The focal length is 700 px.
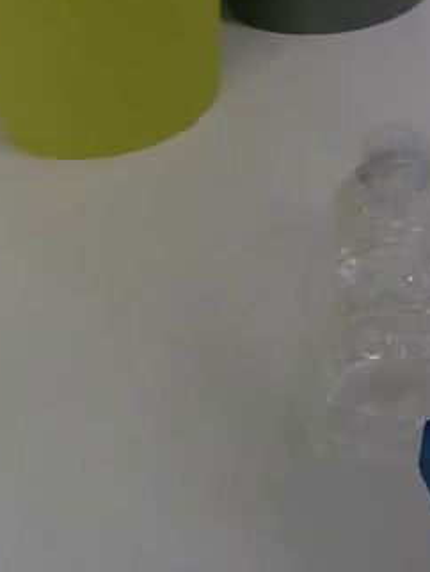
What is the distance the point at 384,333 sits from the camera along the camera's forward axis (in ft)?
0.777

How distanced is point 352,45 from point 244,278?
0.244 m

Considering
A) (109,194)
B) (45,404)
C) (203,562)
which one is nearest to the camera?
(203,562)

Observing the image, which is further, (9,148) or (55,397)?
(9,148)

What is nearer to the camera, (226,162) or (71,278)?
(71,278)

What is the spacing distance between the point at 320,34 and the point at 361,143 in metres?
0.145

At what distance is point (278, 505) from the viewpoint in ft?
0.836

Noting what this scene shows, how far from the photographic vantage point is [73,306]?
13.57 inches

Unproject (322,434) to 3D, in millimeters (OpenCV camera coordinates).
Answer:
(41, 56, 273)

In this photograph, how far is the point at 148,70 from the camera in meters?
0.401

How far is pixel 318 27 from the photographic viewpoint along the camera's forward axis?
0.511 metres

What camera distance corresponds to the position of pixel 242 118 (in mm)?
450

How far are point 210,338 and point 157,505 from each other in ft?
0.271

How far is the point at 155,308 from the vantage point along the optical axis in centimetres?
33.6

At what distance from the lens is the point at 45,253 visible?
1.237ft

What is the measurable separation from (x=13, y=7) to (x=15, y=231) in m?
0.123

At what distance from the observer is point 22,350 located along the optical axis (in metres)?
0.326

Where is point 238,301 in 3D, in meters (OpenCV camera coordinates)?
(0.011, 0.007, 0.331)

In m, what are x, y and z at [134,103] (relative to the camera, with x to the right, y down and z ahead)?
(-0.049, -0.110, 0.412)

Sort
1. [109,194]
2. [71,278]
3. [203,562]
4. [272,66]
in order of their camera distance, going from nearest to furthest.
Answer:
[203,562]
[71,278]
[109,194]
[272,66]

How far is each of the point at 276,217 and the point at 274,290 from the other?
56mm

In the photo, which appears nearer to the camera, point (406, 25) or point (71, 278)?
point (71, 278)

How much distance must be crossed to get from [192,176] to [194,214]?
1.39 inches
